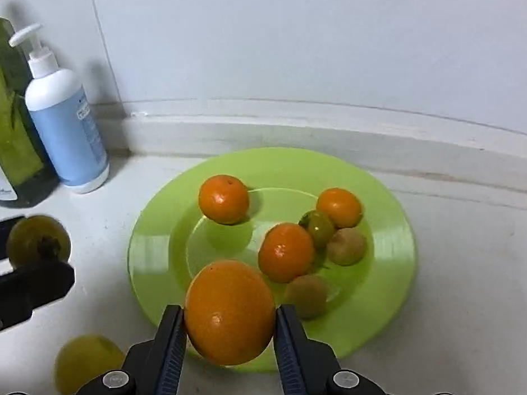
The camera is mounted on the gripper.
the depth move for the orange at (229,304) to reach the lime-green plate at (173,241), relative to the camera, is farther
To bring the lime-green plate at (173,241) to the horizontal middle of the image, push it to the right.
